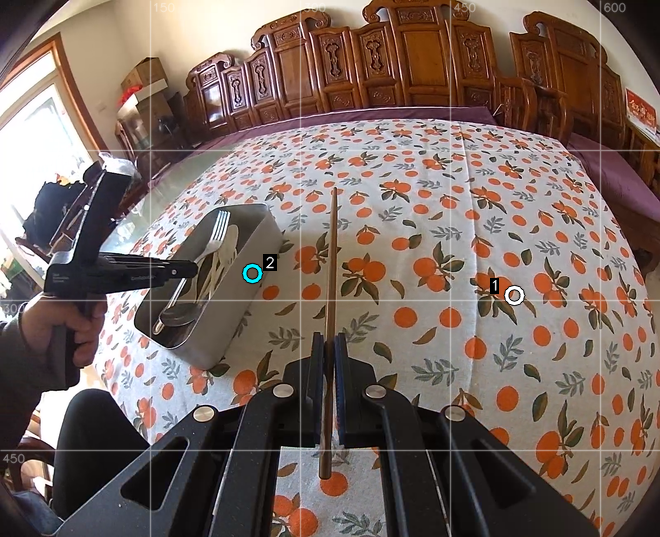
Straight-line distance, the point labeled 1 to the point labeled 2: 27.9 centimeters.
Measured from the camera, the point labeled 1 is 20.1 centimeters away.
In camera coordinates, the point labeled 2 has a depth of 27.6 centimeters.
